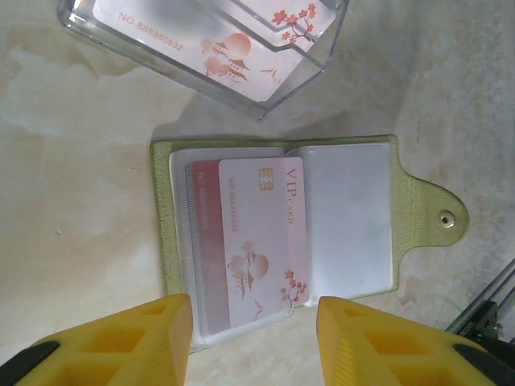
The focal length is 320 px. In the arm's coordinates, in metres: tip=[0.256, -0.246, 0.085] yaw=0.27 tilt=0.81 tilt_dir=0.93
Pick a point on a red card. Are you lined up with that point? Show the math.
Red card: at (204, 241)
Spot straight below the gripper: (158, 268)
Offset right in the picture ≈ 0.019 m
Offset up in the picture ≈ 0.012 m
Picture right, in the arm's axes = (cos(yaw), sin(yaw)) = (cos(0.27), sin(0.27)) = (0.964, 0.267)
Picture up, in the arm's axes = (-sin(yaw), cos(yaw)) = (-0.267, 0.964)
Move = offset right · picture right + offset up · picture up = 0.019 · (0.964, 0.267) + 0.012 · (-0.267, 0.964) = (0.015, 0.017) m
Goal = tip + move = (0.256, -0.246) + (0.015, 0.017) = (0.271, -0.229) m
Distance to move = √(0.015² + 0.017²) = 0.023 m
Lined up (within 0.02 m)? 0.023 ≥ 0.02, so no
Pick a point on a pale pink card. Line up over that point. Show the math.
Pale pink card: at (261, 241)
Spot straight below the gripper: (158, 268)
Offset right in the picture ≈ 0.052 m
Offset up in the picture ≈ 0.011 m
Picture right, in the arm's axes = (cos(yaw), sin(yaw)) = (cos(0.27), sin(0.27)) = (0.964, 0.267)
Picture up, in the arm's axes = (-sin(yaw), cos(yaw)) = (-0.267, 0.964)
Move = offset right · picture right + offset up · picture up = 0.052 · (0.964, 0.267) + 0.011 · (-0.267, 0.964) = (0.047, 0.024) m
Goal = tip + move = (0.256, -0.246) + (0.047, 0.024) = (0.303, -0.222) m
Distance to move = √(0.047² + 0.024²) = 0.053 m
Lined up before the move (within 0.02 m)? 0.053 ≥ 0.02, so no
